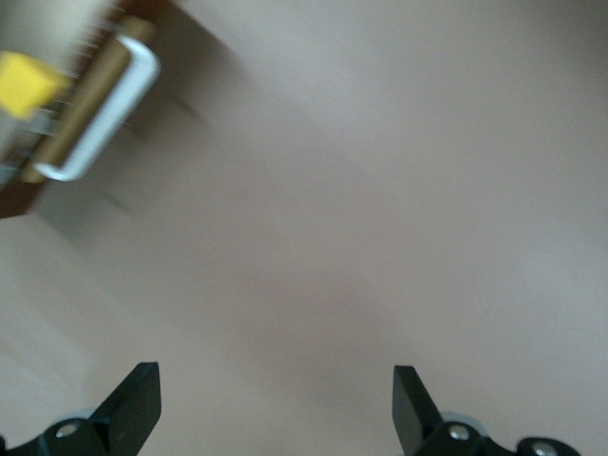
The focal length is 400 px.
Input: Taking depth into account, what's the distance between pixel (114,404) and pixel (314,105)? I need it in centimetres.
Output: Around 46.6cm
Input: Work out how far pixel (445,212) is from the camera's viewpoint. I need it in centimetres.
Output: Around 52.5cm
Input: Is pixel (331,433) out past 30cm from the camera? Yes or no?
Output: Yes
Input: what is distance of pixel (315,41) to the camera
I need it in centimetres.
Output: Around 51.6cm
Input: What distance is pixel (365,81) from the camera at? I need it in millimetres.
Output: Around 515mm
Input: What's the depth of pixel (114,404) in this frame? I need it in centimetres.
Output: Around 11.9cm
